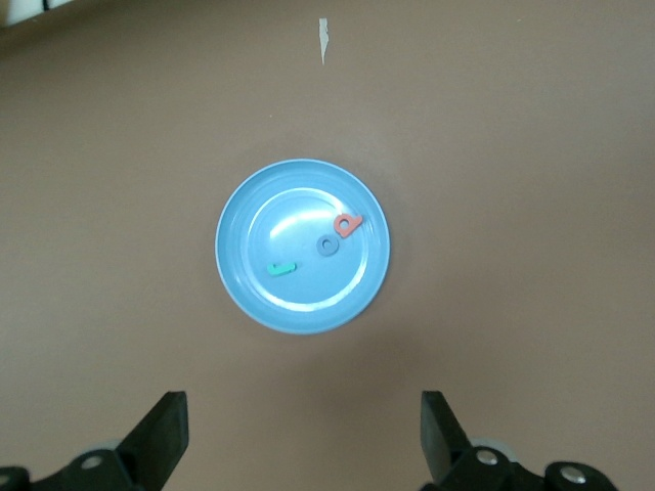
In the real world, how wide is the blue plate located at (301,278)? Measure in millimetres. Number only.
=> 197
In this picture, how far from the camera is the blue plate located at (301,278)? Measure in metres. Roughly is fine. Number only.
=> 0.46
